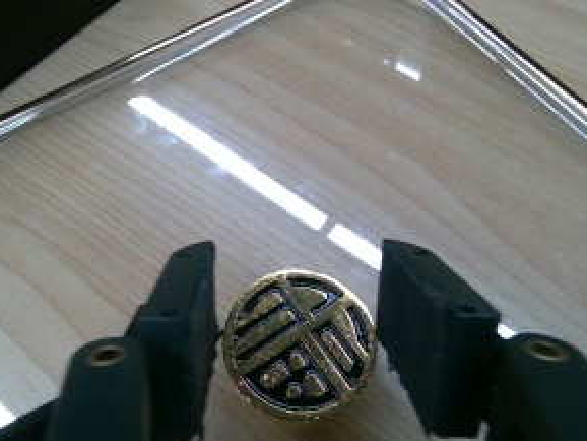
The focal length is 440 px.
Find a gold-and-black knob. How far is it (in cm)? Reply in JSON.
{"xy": [299, 342], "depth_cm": 8.7}
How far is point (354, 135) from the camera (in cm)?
15.3
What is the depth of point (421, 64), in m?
0.166
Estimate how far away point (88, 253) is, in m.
0.137
